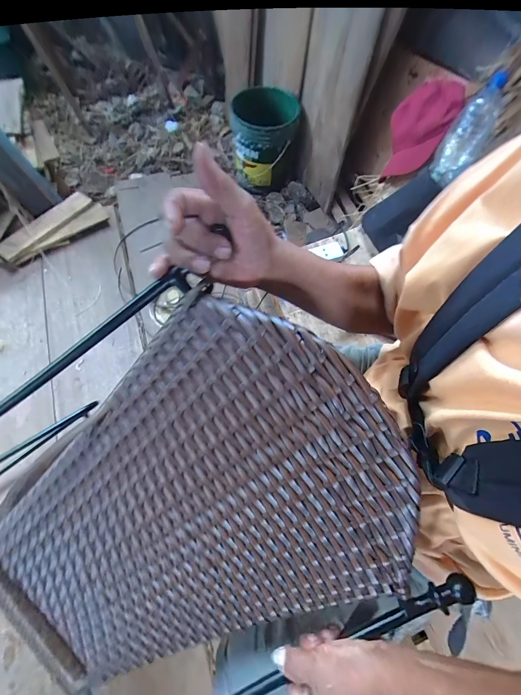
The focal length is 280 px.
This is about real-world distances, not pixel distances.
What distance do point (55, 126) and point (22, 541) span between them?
2349mm

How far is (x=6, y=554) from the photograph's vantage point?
0.982ft

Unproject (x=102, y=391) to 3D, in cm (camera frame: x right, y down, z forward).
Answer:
(-55.6, 15.5, 98.5)

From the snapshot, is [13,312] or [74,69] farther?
[74,69]

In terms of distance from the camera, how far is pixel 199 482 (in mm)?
277

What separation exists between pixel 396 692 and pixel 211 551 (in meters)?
0.20

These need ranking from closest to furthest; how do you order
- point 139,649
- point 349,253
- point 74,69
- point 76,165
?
point 139,649, point 349,253, point 76,165, point 74,69

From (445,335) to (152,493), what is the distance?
31.5 centimetres

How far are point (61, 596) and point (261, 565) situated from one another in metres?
0.22

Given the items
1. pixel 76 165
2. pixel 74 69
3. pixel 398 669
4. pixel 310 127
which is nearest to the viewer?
pixel 398 669

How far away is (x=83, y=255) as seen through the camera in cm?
108.1

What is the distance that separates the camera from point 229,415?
26.4 centimetres

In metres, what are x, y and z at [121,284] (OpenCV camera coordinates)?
(-0.546, -0.249, 1.101)

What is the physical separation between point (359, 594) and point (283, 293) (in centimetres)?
31.8

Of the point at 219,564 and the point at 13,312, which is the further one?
the point at 13,312

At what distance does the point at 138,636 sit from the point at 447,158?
0.92 m

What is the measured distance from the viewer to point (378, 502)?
0.836ft

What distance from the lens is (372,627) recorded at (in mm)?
287

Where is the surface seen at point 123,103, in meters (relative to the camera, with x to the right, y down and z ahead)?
(-0.789, -1.402, 1.608)

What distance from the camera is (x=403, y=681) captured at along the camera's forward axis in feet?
0.82

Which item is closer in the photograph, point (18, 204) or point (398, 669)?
point (398, 669)

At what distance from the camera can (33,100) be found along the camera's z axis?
172.6cm

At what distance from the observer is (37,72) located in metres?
1.49
